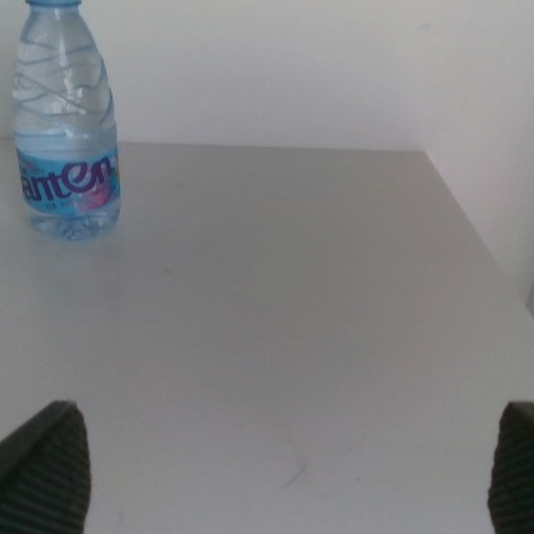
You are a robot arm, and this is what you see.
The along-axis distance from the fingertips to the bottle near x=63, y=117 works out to 33.7 centimeters.
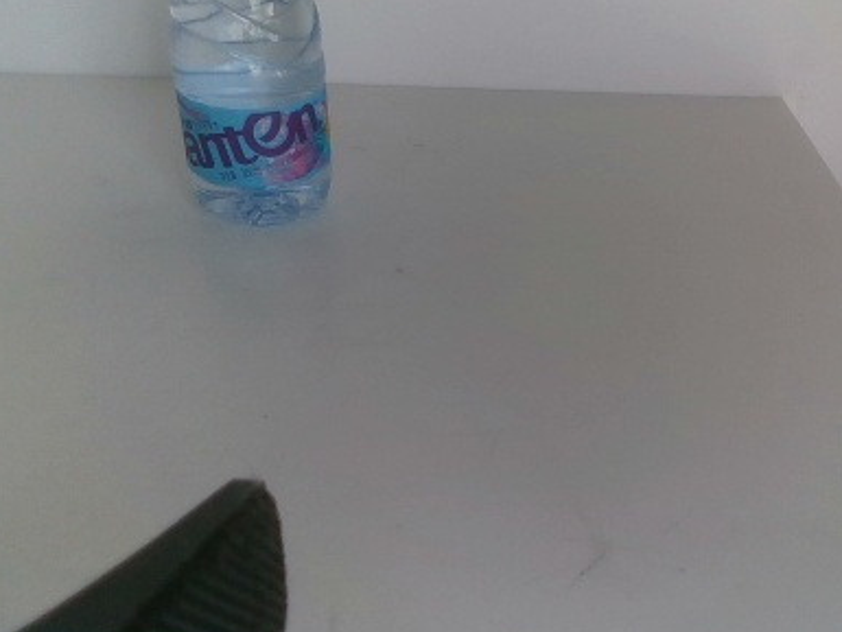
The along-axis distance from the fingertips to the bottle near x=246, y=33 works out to 33.6 centimeters.
